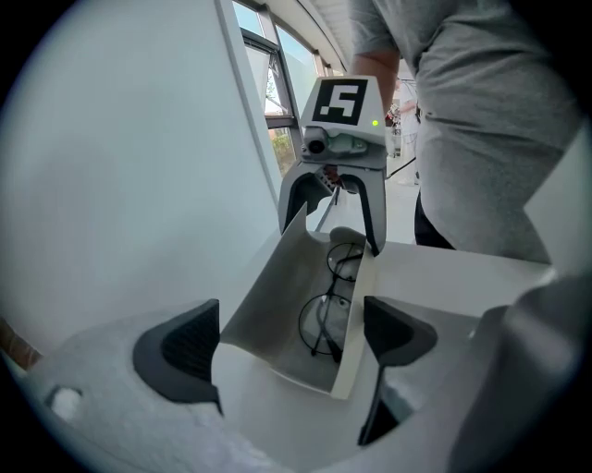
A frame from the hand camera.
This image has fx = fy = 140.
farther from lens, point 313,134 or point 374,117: point 313,134
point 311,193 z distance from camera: 20.5 cm
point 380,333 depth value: 7.9 cm
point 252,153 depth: 54.6 cm
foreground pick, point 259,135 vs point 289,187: point 289,187
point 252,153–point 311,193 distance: 49.7 cm
